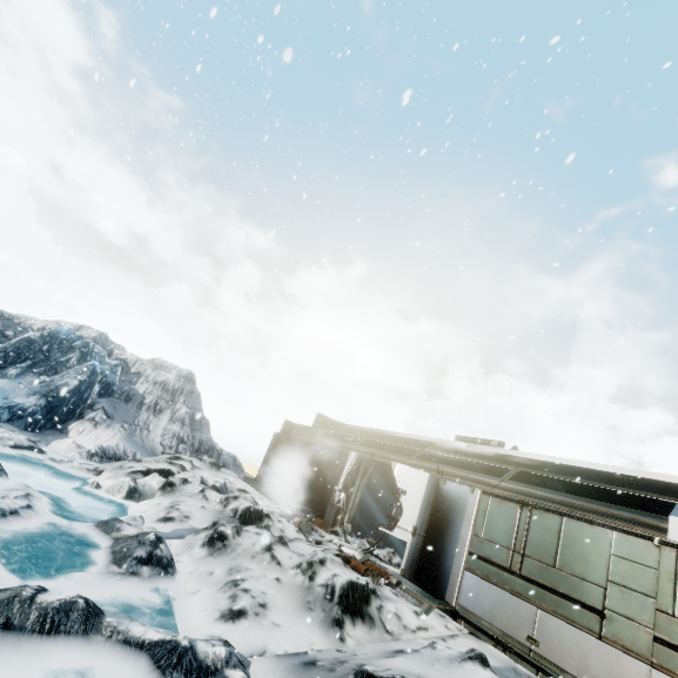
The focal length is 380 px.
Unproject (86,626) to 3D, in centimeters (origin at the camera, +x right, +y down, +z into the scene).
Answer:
(-326, 376, 490)

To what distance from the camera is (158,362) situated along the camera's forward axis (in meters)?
24.8

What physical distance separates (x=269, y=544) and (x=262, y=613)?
7.01 feet

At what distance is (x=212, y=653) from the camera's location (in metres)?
5.02

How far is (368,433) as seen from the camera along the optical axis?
1879 centimetres

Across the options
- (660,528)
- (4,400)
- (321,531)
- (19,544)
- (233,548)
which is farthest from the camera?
(4,400)

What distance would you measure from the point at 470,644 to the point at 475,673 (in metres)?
2.20

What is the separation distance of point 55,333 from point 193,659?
71.1 ft

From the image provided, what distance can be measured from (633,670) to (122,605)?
818 cm

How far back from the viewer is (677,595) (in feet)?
18.3

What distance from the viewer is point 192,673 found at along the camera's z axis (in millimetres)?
4728

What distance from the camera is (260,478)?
65.9 ft

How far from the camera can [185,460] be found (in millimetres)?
17830

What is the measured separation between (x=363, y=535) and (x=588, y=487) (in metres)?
12.2

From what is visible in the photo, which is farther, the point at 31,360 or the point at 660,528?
the point at 31,360

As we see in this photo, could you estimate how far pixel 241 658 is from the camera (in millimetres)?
5363

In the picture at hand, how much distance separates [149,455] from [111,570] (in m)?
13.2

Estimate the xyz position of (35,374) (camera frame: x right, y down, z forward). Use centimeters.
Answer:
(-1473, 183, 1877)

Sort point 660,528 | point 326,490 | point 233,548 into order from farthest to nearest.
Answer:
point 326,490, point 233,548, point 660,528

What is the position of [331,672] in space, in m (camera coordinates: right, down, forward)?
(-0.09, 4.72, 5.20)

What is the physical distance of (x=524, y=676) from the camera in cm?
639

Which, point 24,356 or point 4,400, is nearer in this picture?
point 4,400

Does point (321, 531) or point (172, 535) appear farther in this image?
point (321, 531)
